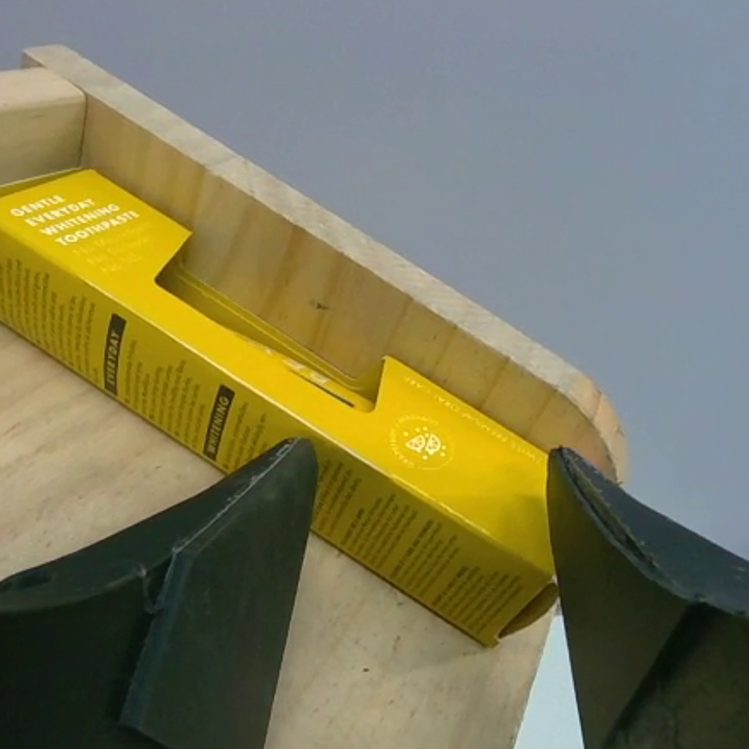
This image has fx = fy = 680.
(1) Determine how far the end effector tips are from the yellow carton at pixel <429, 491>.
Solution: ~0.7 cm
